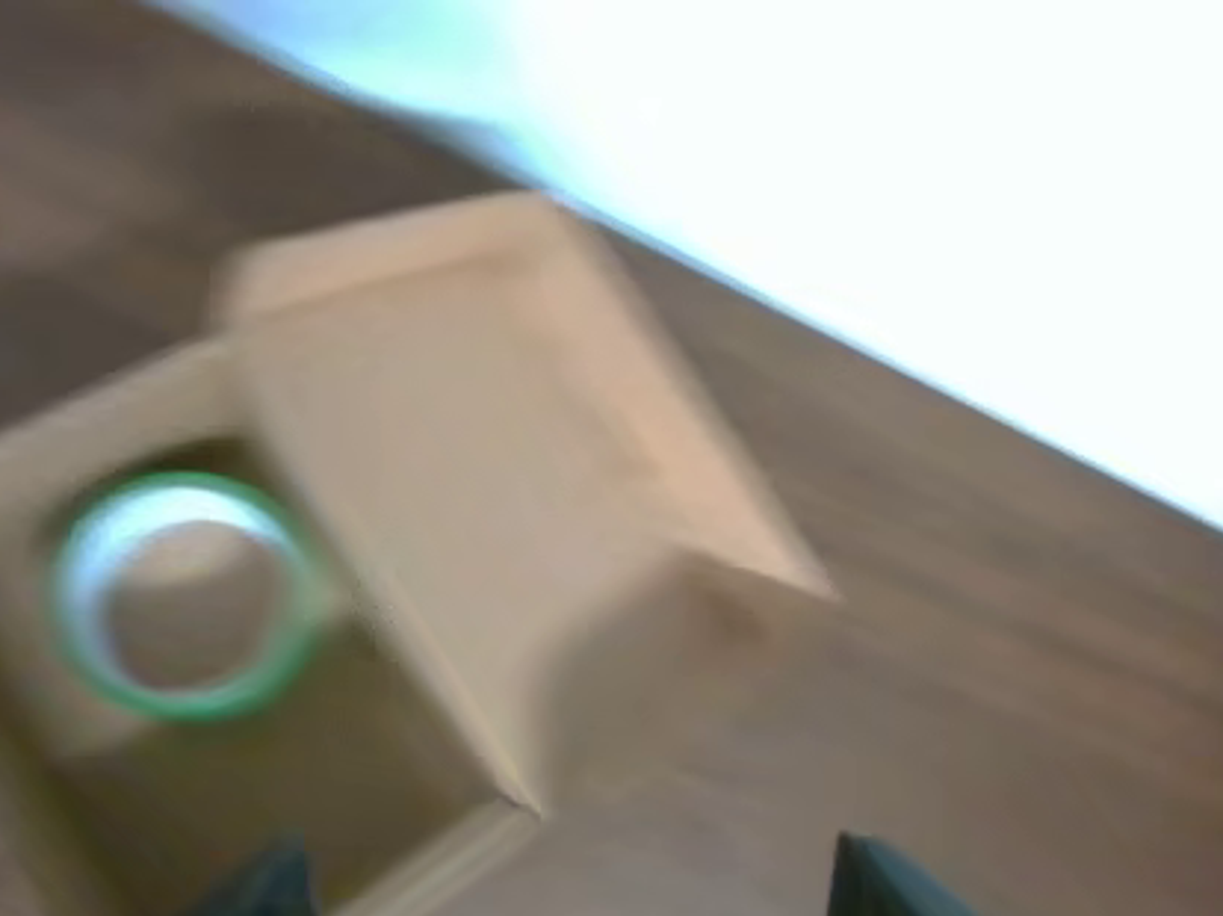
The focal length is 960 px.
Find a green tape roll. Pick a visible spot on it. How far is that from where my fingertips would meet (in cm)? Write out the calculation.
Where the fingertips would meet: at (577, 881), depth ≈ 9.5 cm
Green tape roll: at (158, 503), depth ≈ 36.9 cm
Forward = object depth − fingertip depth = 36.9 − 9.5 = 27.4 cm
Right of the fingertips ≈ -16.2 cm
Down from the fingertips ≈ -4.5 cm
Total distance = √(forward² + right² + down²) = √(27.4² + (-16.2)² + (-4.5)²) = 32.1 cm
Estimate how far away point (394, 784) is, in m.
0.401
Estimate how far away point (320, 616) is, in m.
0.410
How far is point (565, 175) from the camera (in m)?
0.471
